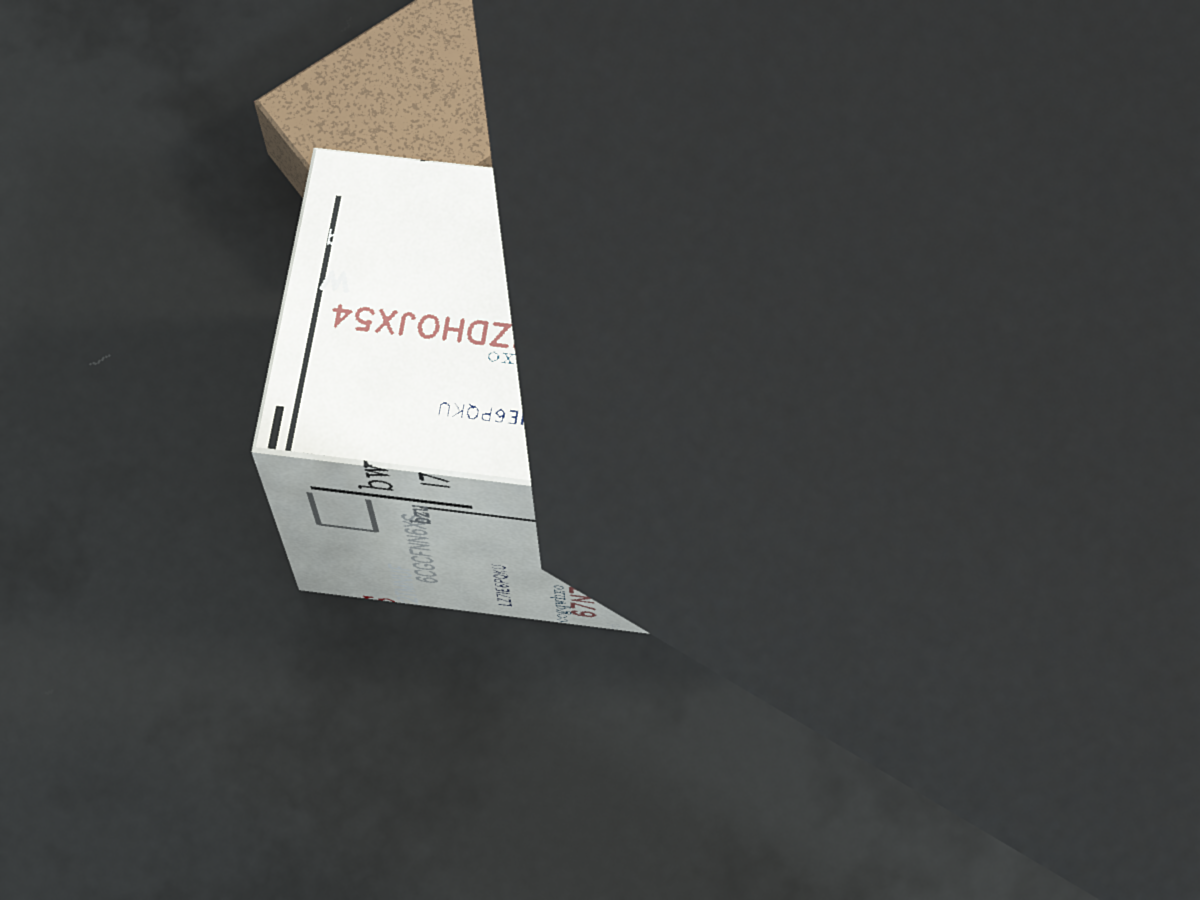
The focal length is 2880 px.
From the camera, how far is the spot at (1100,654)? Answer: The spot at (1100,654) is at a depth of 399 millimetres.
Please verify whether the lens is less than 800 millimetres from the spot at (727,129). (Y/N) Answer: Y.
Between the spot at (646,406) and the spot at (606,530), what's the distance? Answer: Measured point to point, the spot at (646,406) and the spot at (606,530) are 61 millimetres apart.
Pick the nearer of the spot at (950,80) and the spot at (882,322). Answer: Out of the spot at (950,80) and the spot at (882,322), closest to the camera is the spot at (950,80).
What is the distance between the camera and the spot at (606,530)? Answer: The z-distance from the camera to the spot at (606,530) is 478 millimetres.
Please estimate how far the spot at (882,322) lies from the spot at (1100,654). Answer: The real-world distance between the spot at (882,322) and the spot at (1100,654) is approximately 74 millimetres.
What distance is the spot at (225,418) from the camera at? Answer: In this image, the depth of the spot at (225,418) is roughly 631 millimetres.
Tell me how far into the scene the spot at (646,406) sits, measured from the camera. Answer: The spot at (646,406) appears at a camera distance of 420 millimetres.
